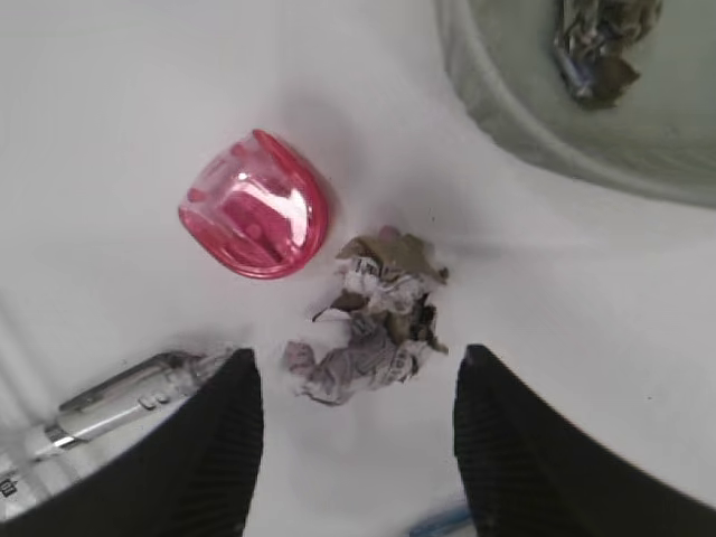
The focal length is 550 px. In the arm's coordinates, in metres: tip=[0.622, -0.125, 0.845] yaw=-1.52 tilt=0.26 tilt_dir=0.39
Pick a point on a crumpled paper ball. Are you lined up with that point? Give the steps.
Crumpled paper ball: pixel (369, 324)
Going straight down, the gripper lands at: (364, 311)
Offset right in the image ~ 0.002 m
Offset up in the image ~ -0.004 m
Image right, in the arm's axes = (cos(yaw), sin(yaw)) = (cos(-1.52), sin(-1.52)) = (0.051, -0.999)
Image up, in the arm's axes = (-sin(yaw), cos(yaw)) = (0.999, 0.051)
Move = offset right * image right + offset up * image up = 0.002 * (0.051, -0.999) + (-0.004) * (0.999, 0.051) = (-0.004, -0.002) m
Goal = tip + move = (0.622, -0.125) + (-0.004, -0.002) = (0.618, -0.127) m
Distance to move = sqrt((-0.004)**2 + (-0.002)**2) = 0.004 m
Lined up (within 0.02 m)? 0.004 < 0.02, so yes
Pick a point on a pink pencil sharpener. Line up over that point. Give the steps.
Pink pencil sharpener: pixel (255, 204)
Going straight down, the gripper lands at: (364, 311)
Offset right in the image ~ -0.031 m
Offset up in the image ~ 0.031 m
Image right, in the arm's axes = (cos(yaw), sin(yaw)) = (cos(-1.52), sin(-1.52)) = (0.051, -0.999)
Image up, in the arm's axes = (-sin(yaw), cos(yaw)) = (0.999, 0.051)
Move = offset right * image right + offset up * image up = -0.031 * (0.051, -0.999) + 0.031 * (0.999, 0.051) = (0.029, 0.033) m
Goal = tip + move = (0.622, -0.125) + (0.029, 0.033) = (0.651, -0.092) m
Distance to move = sqrt(0.029**2 + 0.033**2) = 0.044 m
Lined up before moving (within 0.02 m)? 0.044 >= 0.02, so no
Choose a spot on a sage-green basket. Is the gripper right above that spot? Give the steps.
Sage-green basket: pixel (503, 106)
Going straight down, the gripper lands at: (364, 311)
Offset right in the image ~ 0.041 m
Offset up in the image ~ 0.059 m
Image right, in the arm's axes = (cos(yaw), sin(yaw)) = (cos(-1.52), sin(-1.52)) = (0.051, -0.999)
Image up, in the arm's axes = (-sin(yaw), cos(yaw)) = (0.999, 0.051)
Move = offset right * image right + offset up * image up = 0.041 * (0.051, -0.999) + 0.059 * (0.999, 0.051) = (0.061, -0.038) m
Goal = tip + move = (0.622, -0.125) + (0.061, -0.038) = (0.683, -0.163) m
Distance to move = sqrt(0.061**2 + (-0.038)**2) = 0.072 m
Lined up (within 0.02 m)? 0.072 >= 0.02, so no
